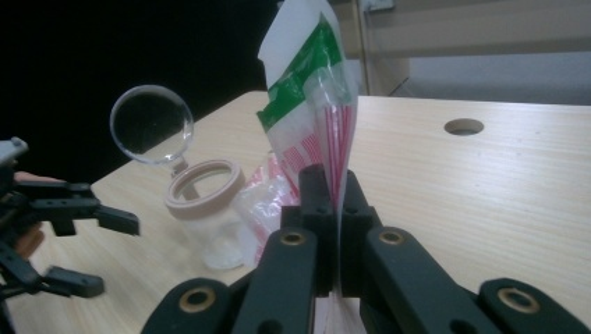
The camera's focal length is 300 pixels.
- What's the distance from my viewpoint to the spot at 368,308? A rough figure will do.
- 7 centimeters
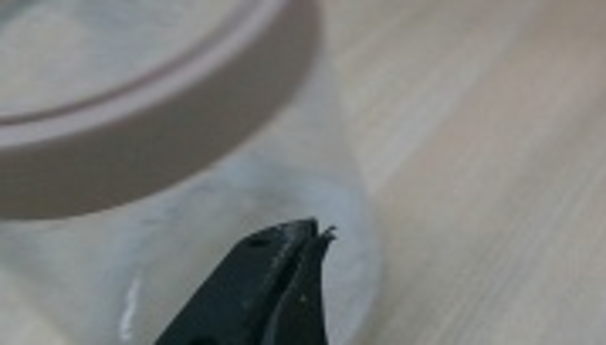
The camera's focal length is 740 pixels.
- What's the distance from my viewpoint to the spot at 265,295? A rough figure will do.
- 8 centimeters
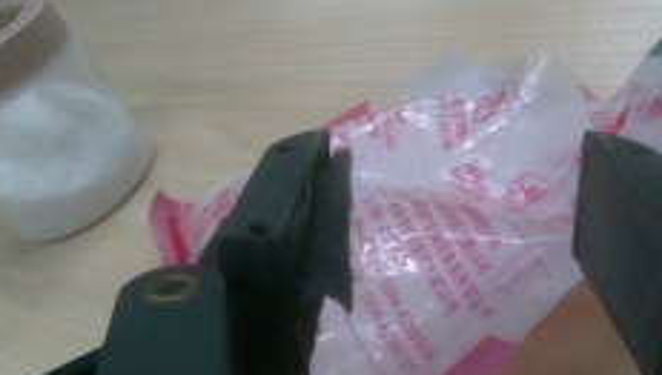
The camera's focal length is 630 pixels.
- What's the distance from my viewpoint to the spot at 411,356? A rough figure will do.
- 13 centimeters
